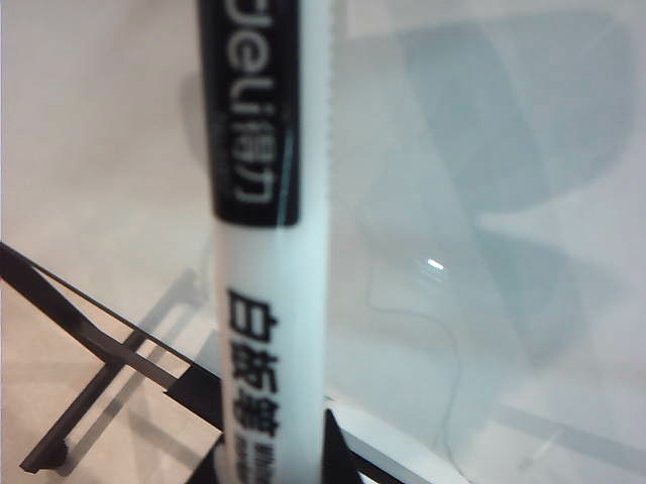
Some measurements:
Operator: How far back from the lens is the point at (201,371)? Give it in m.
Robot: Close to 0.452 m.
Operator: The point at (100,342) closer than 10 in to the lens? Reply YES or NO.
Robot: NO
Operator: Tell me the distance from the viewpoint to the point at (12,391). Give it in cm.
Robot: I'd say 115.7 cm.
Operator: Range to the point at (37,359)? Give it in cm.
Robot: Its depth is about 120.9 cm.
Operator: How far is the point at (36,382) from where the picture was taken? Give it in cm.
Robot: Maybe 117.2 cm.
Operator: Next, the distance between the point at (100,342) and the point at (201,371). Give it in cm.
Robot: Roughly 50.5 cm in a straight line.
